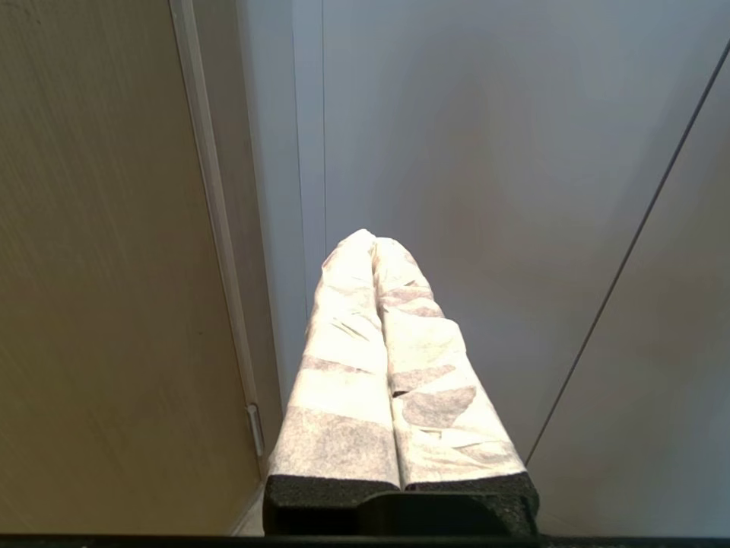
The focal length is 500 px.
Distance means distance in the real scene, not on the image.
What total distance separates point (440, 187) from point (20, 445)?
2.013 ft

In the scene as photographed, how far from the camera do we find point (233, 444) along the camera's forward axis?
0.980 meters

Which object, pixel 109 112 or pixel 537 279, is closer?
pixel 109 112

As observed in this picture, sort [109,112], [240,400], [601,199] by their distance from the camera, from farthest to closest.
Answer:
[240,400], [601,199], [109,112]

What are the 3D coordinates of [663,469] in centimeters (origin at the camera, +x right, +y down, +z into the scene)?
(50.6, 33.5, 88.7)

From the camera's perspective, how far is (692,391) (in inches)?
30.22

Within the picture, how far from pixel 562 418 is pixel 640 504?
0.240m

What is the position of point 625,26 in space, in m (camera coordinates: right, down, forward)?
(0.262, -0.251, 0.528)

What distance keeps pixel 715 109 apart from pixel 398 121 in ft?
1.174

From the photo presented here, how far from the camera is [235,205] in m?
0.703

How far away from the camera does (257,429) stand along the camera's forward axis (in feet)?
3.413

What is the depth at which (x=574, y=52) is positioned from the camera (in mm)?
564

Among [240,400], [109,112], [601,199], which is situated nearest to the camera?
[109,112]

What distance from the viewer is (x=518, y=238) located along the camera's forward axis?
0.737 meters

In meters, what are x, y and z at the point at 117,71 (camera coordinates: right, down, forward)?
(-0.238, -0.194, 0.463)

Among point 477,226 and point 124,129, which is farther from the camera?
point 477,226

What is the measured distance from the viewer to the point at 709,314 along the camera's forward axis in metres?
0.687

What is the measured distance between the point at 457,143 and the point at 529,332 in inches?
13.37

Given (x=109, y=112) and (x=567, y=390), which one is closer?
(x=109, y=112)

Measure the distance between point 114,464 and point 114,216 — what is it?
0.354 metres

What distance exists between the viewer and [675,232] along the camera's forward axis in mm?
643

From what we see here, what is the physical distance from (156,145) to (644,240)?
0.600 m

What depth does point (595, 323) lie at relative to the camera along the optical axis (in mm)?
758
